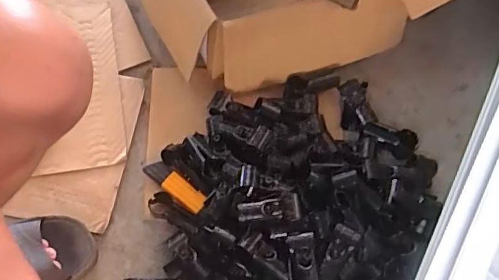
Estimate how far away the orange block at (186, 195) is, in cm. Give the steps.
Endpoints: (165, 177), (202, 208)
Real size ≈ 6.9 cm
Apparent size = √((202 − 165)² + (208 − 177)²) = 48 px
Focal length ≈ 490 px
Depth = focal length × real size / apparent size = 490 × 6.9 / 48 = 70.4 cm
